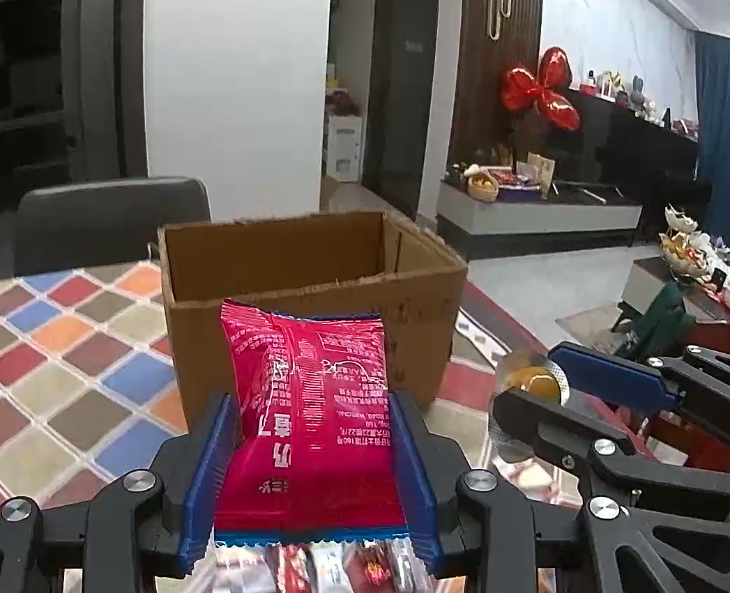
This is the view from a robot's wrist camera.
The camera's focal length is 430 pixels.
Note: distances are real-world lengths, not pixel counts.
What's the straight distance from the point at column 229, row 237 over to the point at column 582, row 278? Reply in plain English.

Roughly 2.59 m in a straight line.

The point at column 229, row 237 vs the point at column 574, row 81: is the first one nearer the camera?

yes

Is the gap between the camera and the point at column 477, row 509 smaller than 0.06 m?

no

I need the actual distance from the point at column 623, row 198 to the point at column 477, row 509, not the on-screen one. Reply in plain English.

It comes to 3.73 m.

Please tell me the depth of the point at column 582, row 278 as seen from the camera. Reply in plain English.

That's 2.48 m.

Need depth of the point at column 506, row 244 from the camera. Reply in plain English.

Estimated at 2.52 m.

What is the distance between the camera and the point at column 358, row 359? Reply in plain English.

About 0.13 m from the camera.

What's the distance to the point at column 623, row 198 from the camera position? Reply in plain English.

It's 3.01 m away.

